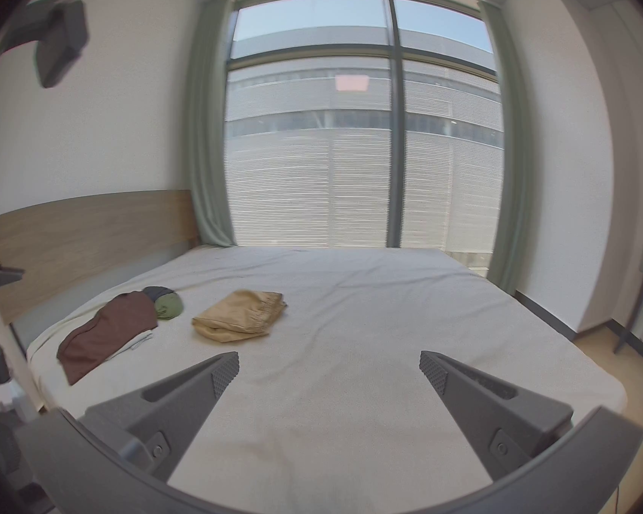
Prompt: Please report the distance between the lens and the point at x=312, y=126. (Unit: inches) Leave out the unit.
Response: 53.7

Prompt: Please report the distance between the lens and the point at x=299, y=376. (Unit: inches) Leave out the unit.
Response: 15.4

Prompt: Please report the distance between the lens and the point at x=385, y=276. (Unit: inches) Leave out the unit.
Response: 36.1

